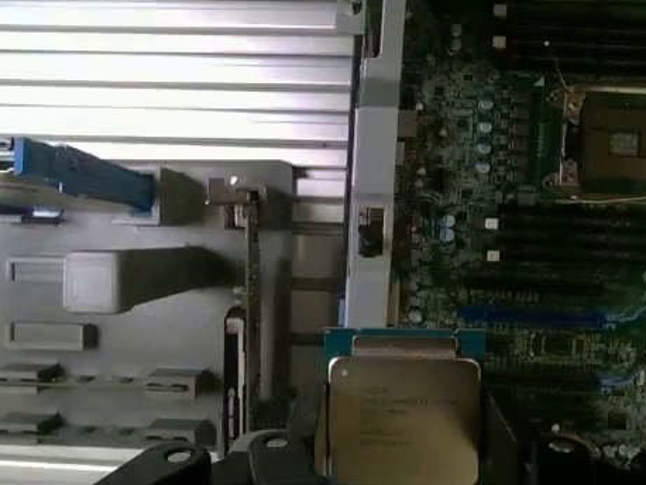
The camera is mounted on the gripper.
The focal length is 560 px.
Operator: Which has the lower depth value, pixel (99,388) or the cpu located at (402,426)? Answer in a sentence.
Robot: The cpu located at (402,426) is nearer.
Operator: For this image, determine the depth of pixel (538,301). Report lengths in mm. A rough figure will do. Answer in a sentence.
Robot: That's 361 millimetres.
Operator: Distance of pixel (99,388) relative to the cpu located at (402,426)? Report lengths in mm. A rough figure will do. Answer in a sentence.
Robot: I'd say 322 millimetres.
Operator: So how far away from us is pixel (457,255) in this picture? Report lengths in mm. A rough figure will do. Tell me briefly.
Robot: Around 366 millimetres.
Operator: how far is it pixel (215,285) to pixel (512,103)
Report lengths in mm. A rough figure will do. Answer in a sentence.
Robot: It's about 237 millimetres.
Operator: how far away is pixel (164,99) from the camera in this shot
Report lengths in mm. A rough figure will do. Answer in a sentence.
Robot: The depth is 409 millimetres.
